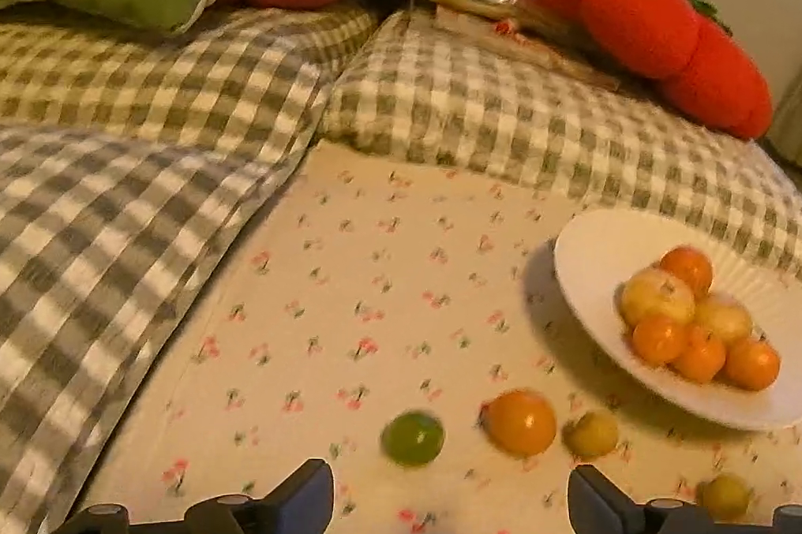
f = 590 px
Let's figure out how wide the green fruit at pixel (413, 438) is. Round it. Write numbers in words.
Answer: Three centimetres
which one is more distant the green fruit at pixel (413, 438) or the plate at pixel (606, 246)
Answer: The plate
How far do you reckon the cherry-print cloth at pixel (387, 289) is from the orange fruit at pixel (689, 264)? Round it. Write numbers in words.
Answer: Twenty-one centimetres
